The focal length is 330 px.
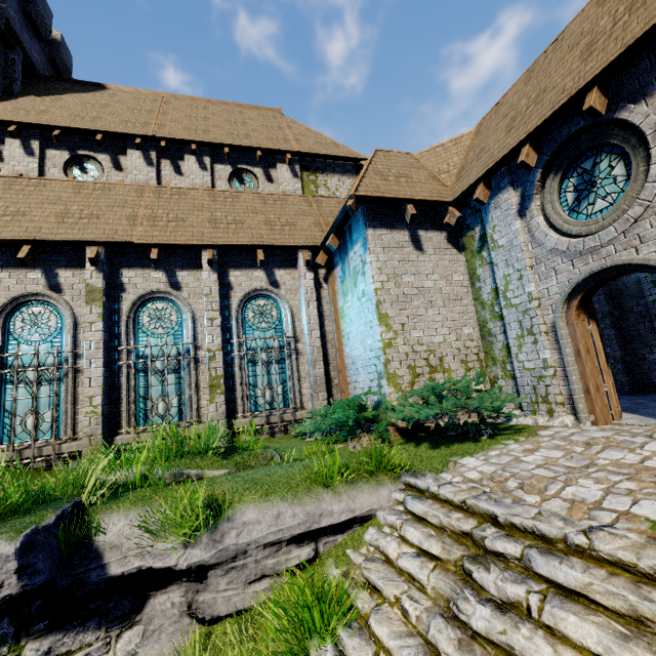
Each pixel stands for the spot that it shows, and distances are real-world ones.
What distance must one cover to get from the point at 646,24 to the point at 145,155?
15.0m

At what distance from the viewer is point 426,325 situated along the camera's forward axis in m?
8.68

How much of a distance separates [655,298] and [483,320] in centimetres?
533

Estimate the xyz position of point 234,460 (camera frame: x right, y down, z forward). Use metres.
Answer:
(-1.88, 2.65, 6.56)

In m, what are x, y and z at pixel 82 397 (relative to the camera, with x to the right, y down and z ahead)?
(-6.52, 1.84, 8.71)

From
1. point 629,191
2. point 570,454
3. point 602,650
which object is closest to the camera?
point 602,650

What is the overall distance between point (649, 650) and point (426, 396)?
473 cm

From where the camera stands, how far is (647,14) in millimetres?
5082

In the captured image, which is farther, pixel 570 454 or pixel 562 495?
pixel 570 454

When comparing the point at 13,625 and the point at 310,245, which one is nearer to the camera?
the point at 13,625

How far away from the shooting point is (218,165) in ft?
46.9

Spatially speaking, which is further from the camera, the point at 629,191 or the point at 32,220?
the point at 32,220

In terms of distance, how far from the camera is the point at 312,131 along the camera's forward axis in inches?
692

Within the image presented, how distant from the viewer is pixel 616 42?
546 centimetres

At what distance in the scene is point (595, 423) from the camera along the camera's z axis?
6312 mm

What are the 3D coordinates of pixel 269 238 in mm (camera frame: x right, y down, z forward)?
(-1940, -2952, 10797)

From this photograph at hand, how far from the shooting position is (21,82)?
14.8 meters

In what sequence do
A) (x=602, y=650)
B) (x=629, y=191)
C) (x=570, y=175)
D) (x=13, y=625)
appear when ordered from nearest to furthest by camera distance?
(x=602, y=650), (x=13, y=625), (x=629, y=191), (x=570, y=175)

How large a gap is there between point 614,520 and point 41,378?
1172 cm

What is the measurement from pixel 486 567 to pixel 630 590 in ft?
4.06

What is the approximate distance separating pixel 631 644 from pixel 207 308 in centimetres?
972

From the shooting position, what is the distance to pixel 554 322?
6.90 m

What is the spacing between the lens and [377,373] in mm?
8477
